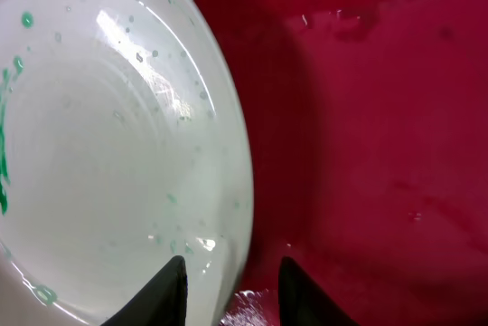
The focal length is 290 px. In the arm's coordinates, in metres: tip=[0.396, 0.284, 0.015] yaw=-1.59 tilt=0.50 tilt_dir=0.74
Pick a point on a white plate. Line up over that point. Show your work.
White plate: pixel (93, 76)
Going straight down, the gripper lands at: (246, 253)
Gap right in the image ≈ -0.065 m
Gap up in the image ≈ 0.069 m
Image right, in the arm's axes = (cos(yaw), sin(yaw)) = (cos(-1.59), sin(-1.59)) = (-0.019, -1.000)
Image up, in the arm's axes = (-sin(yaw), cos(yaw)) = (1.000, -0.019)
Move = gap right × image right + gap up × image up = -0.065 × (-0.019, -1.000) + 0.069 × (1.000, -0.019) = (0.070, 0.064) m
Goal = tip + move = (0.396, 0.284) + (0.070, 0.064) = (0.466, 0.348) m
Distance to move = √(0.070² + 0.064²) = 0.095 m
Lined up already (within 0.02 m)? 0.095 ≥ 0.02, so no
